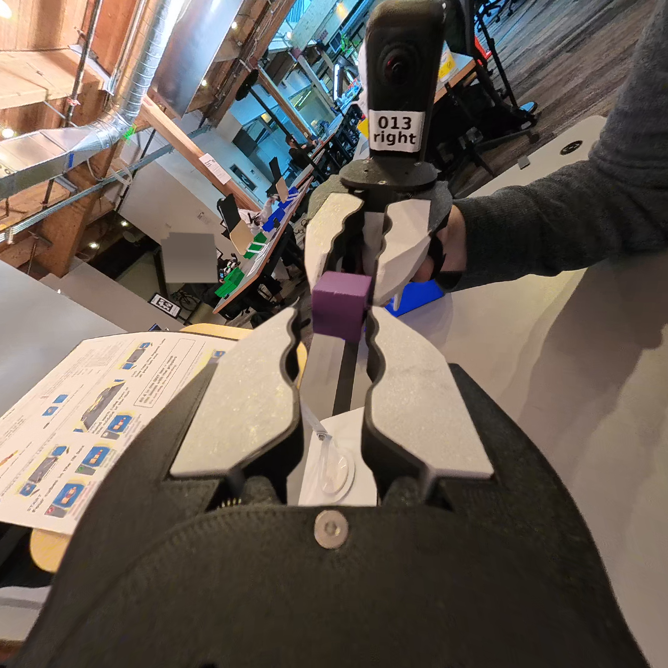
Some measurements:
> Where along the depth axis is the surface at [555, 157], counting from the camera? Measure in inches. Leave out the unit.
22.2
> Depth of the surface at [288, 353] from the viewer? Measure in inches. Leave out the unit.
3.8
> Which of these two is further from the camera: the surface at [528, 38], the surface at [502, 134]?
surface at [528, 38]
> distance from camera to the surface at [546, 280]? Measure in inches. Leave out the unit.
16.3
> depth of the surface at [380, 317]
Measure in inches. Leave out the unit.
4.6
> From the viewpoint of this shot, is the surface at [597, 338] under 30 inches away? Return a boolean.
True
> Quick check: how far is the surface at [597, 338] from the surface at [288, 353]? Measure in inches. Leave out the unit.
15.5
